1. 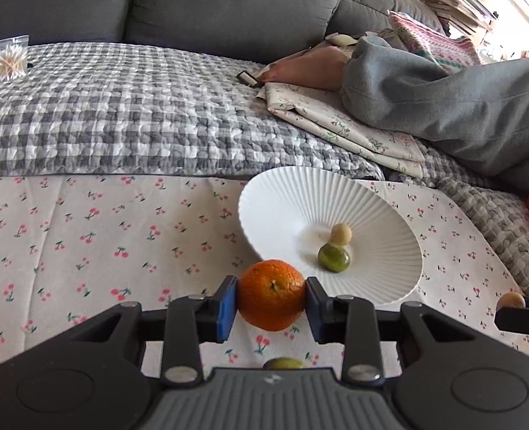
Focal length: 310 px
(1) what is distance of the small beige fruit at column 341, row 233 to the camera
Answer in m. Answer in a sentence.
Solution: It's 0.353 m away.
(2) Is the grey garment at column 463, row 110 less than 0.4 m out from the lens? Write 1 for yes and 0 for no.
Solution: 0
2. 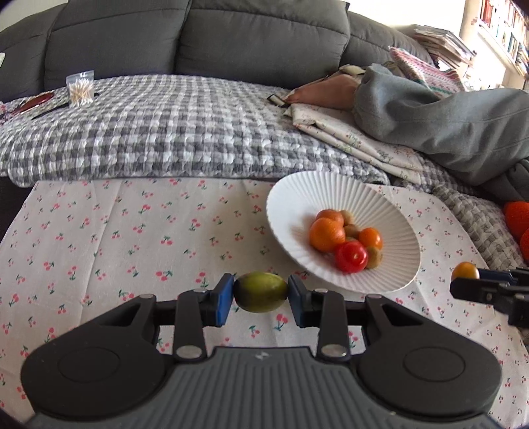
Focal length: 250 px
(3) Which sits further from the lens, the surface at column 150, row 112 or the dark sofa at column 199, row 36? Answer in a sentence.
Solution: It would be the dark sofa at column 199, row 36.
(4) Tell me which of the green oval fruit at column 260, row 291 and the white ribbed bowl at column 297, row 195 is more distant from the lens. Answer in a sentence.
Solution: The white ribbed bowl, it's more distant.
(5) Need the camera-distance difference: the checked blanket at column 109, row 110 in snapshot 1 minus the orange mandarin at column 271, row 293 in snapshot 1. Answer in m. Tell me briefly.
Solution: Roughly 0.232 m farther from the camera.
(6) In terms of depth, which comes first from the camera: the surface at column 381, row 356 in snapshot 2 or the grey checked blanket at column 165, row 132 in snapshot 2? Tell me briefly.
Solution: Looks like the surface at column 381, row 356 in snapshot 2.
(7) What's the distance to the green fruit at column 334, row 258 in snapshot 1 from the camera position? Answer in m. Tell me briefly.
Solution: Depth: 0.315 m.
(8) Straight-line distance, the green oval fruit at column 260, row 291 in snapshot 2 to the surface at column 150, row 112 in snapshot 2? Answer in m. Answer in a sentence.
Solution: My estimate is 0.396 m.
